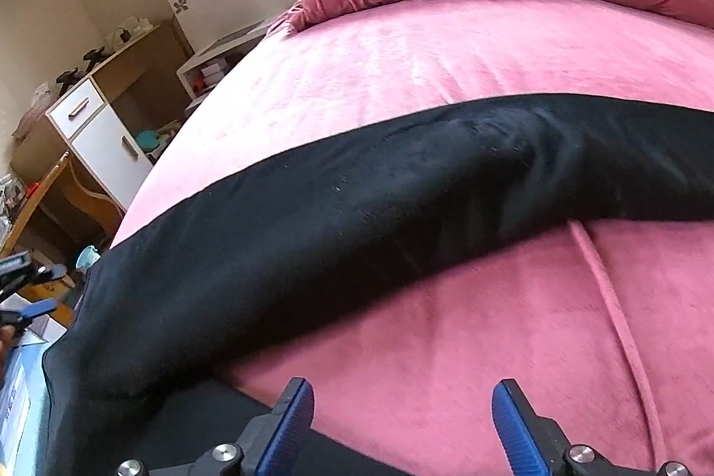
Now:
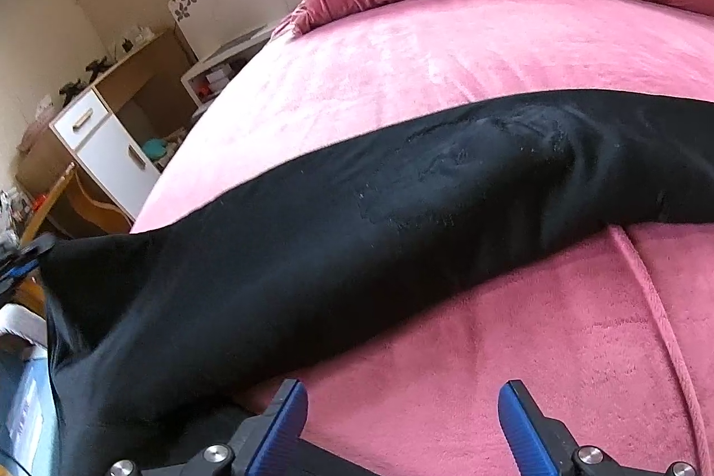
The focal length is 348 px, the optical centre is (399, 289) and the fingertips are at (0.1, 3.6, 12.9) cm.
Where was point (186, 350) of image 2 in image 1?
[172, 323]
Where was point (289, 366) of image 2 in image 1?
[266, 342]
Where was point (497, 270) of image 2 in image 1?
[458, 258]
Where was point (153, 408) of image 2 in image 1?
[136, 382]
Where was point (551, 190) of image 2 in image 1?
[511, 186]
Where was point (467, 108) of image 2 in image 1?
[444, 109]
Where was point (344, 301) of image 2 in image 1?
[315, 281]
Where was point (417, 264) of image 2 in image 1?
[382, 249]
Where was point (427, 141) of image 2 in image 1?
[402, 139]
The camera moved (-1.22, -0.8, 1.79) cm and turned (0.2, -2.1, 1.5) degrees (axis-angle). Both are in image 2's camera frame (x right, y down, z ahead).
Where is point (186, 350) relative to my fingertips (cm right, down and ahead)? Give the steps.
Match in image 1: (172, 323)
Lens distortion: too large to triangulate
Depth ≈ 16.8 cm
Right of the camera ≈ -12.1 cm
Down from the camera ≈ 3.4 cm
From the fingertips = (right, down, depth) − fingertips = (-12.1, 3.4, 16.8) − (0.1, 3.6, 12.9) = (-12.2, -0.2, 3.9) cm
Between the fingers? no
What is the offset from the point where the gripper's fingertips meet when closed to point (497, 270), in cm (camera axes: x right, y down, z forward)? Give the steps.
Match in image 1: (458, 258)
Lens distortion: too large to triangulate
Depth ≈ 17.9 cm
Right of the camera ≈ 5.2 cm
Down from the camera ≈ -1.0 cm
From the fingertips = (right, down, depth) − fingertips = (5.2, -1.0, 17.9) − (0.1, 3.6, 12.9) = (5.1, -4.6, 5.0) cm
Between the fingers? no
